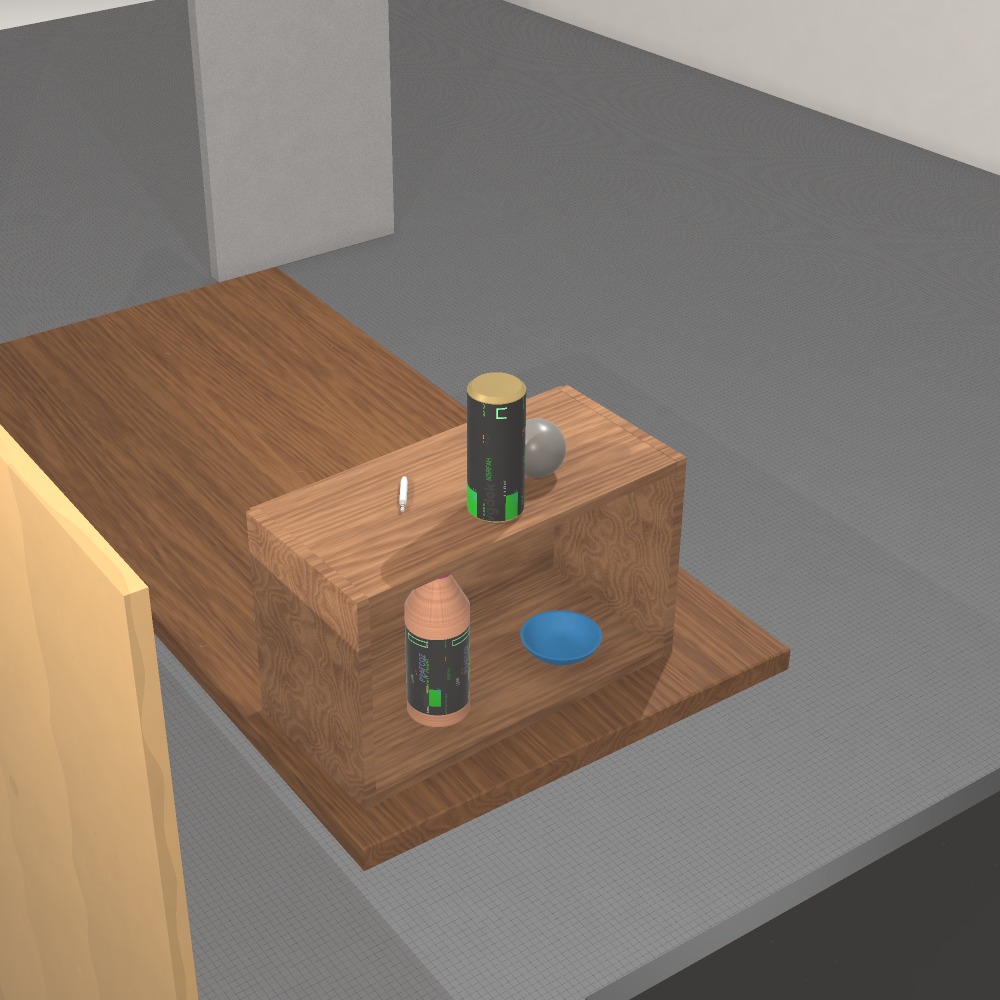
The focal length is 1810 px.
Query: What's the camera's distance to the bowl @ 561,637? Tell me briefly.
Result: Roughly 6 feet.
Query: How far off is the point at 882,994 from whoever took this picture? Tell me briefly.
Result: Its depth is about 5 feet.
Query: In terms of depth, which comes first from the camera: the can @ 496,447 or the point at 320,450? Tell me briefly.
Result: The can @ 496,447, it seems.
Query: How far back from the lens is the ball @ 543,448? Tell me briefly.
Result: Approximately 6 feet.
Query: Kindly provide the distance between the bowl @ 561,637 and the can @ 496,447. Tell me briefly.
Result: It's about 1 foot.
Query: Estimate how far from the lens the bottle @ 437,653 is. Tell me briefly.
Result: Looks like 6 feet.
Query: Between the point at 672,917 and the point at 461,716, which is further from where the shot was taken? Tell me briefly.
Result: That would be the point at 672,917.
